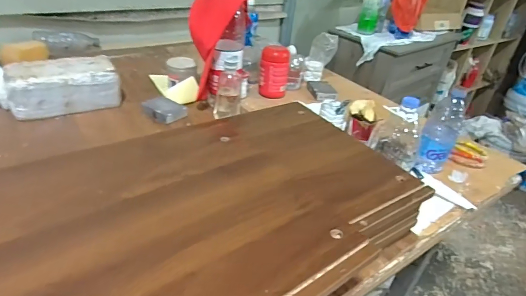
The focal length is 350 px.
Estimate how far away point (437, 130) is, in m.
0.73
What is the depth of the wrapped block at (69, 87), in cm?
87.7
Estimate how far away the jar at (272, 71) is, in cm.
103.9
